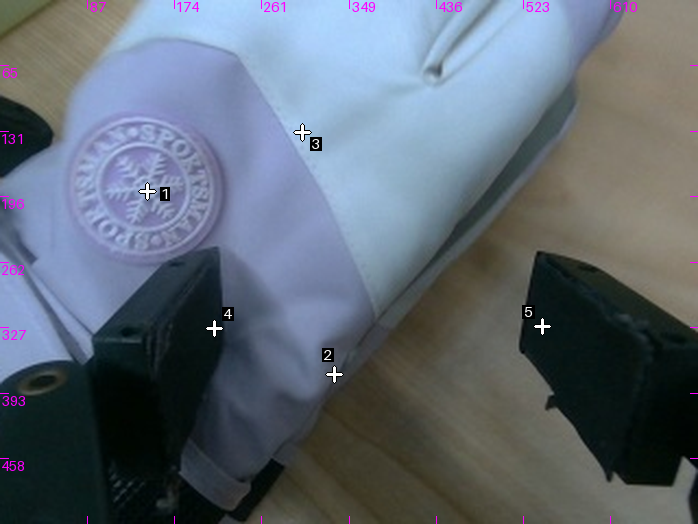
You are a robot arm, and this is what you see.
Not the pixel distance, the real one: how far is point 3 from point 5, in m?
0.067 m.
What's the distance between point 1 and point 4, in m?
0.041 m.
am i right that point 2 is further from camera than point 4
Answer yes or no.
Yes.
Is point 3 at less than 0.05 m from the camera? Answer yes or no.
No.
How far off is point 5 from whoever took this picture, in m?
0.093 m.
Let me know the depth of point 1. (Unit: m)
0.106 m.
